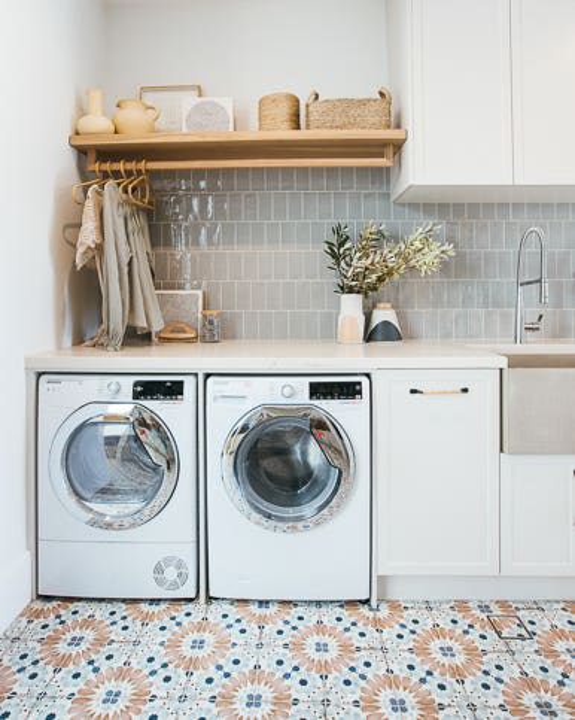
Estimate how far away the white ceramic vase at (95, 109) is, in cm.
245.1
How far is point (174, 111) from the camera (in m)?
2.750
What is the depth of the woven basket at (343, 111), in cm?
247.5
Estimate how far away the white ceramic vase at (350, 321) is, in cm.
263.3
